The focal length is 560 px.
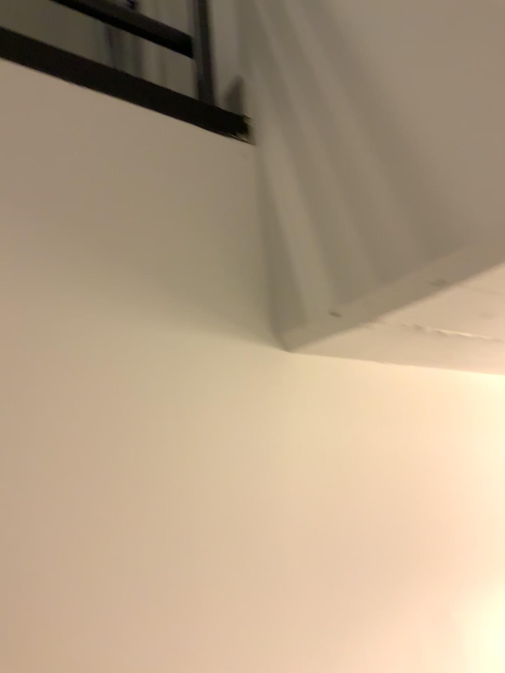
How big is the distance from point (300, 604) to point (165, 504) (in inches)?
8.7

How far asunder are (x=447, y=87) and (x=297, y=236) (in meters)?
0.27

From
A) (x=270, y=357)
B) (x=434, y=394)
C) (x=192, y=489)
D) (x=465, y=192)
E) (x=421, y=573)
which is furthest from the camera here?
(x=434, y=394)

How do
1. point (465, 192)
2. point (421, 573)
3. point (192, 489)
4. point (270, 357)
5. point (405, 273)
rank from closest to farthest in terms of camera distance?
point (465, 192), point (405, 273), point (192, 489), point (270, 357), point (421, 573)

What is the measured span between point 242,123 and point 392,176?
36 cm

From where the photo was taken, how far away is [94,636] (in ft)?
1.83

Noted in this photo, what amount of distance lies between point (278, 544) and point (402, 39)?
0.62m

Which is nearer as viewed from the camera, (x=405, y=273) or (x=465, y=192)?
(x=465, y=192)

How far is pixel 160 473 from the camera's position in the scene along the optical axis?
64cm

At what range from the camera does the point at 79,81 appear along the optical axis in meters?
0.81

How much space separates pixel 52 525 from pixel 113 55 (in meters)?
0.91

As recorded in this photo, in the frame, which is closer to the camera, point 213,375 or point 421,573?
point 213,375

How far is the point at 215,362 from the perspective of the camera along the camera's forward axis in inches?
28.9

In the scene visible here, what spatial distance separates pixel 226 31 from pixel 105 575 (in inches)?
35.2

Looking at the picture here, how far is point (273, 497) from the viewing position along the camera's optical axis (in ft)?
2.37

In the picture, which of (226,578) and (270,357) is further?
(270,357)

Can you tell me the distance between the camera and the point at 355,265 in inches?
26.1

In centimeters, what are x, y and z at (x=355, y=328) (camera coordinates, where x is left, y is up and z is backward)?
(-13, 0, -71)

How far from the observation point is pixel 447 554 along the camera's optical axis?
881 mm

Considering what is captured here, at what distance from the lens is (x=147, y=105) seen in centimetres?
85

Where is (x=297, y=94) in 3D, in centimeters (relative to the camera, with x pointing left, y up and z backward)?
(-7, 34, -82)

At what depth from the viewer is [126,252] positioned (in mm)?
707

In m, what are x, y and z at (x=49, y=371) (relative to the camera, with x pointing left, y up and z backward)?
(0.22, -0.04, -0.61)
